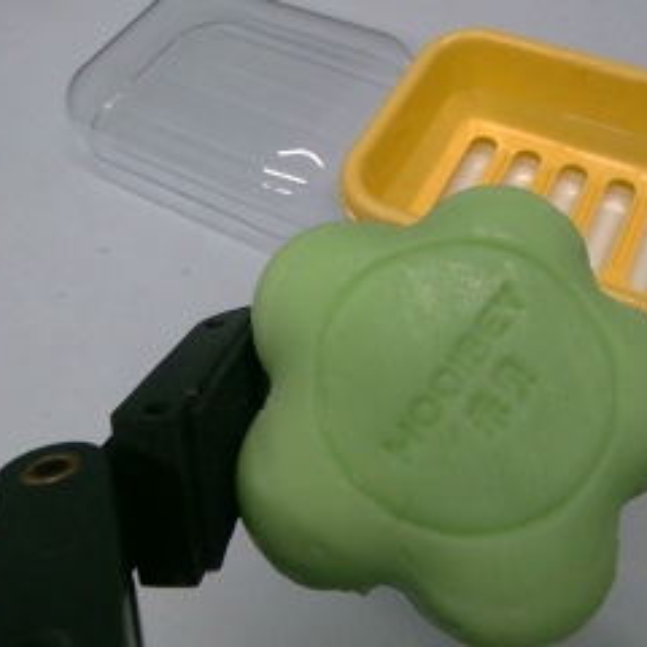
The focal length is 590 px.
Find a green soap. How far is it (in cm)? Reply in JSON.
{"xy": [481, 411], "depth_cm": 6.8}
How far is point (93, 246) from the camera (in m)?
0.224
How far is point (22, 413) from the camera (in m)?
0.194
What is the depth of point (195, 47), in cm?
27.5
